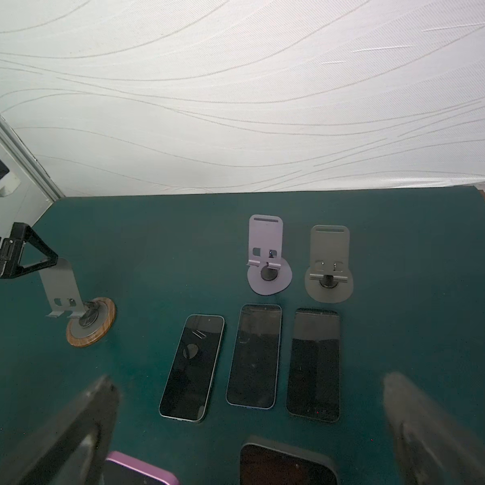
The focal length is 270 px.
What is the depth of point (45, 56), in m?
0.58
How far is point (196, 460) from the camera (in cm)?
34.8
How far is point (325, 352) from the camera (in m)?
0.40
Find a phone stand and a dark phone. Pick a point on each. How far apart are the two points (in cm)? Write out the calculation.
Phone stand: pixel (268, 266), depth ≈ 47.0 cm
Dark phone: pixel (314, 372), depth ≈ 38.8 cm
Difference in the image plane ≈ 14.5 cm
Depth difference = 47.0 - 38.8 = 8.2 cm
Straight-line distance = sqrt(difference in the image plane^2 + depth difference^2) = sqrt(14.5^2 + 8.2^2) = 16.7 cm
